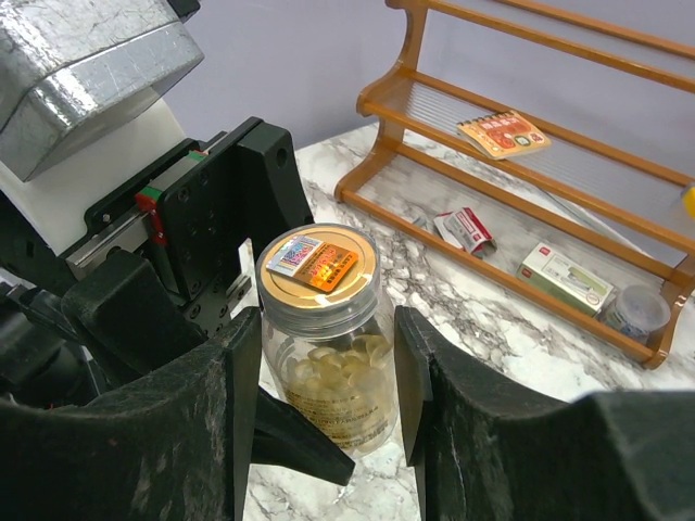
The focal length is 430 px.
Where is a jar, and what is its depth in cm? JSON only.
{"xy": [327, 341], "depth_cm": 13.3}
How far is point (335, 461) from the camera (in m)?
0.161
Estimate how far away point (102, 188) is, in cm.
12.7
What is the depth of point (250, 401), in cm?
11.6
